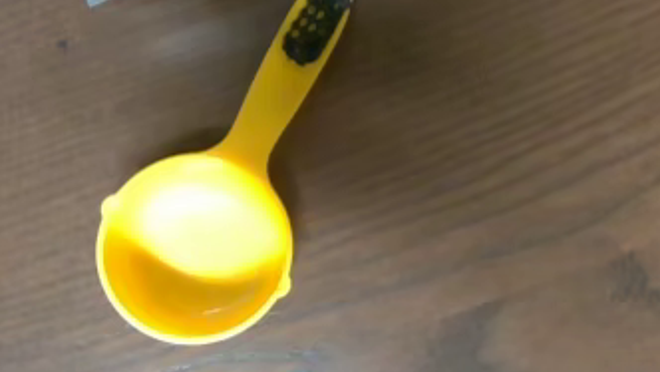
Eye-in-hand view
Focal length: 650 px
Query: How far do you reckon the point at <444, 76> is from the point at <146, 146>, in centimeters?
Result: Roughly 12.1 cm
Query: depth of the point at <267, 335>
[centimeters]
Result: Roughly 24.4 cm
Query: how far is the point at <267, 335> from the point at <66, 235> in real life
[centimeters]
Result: Roughly 8.6 cm
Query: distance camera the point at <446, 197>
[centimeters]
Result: Roughly 25.2 cm
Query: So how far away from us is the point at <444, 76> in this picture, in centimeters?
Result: Roughly 25.8 cm
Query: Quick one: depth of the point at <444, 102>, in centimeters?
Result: Roughly 25.7 cm
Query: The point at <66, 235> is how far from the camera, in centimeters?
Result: Roughly 24.9 cm
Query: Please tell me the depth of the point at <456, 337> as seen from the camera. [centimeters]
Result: Roughly 24.5 cm
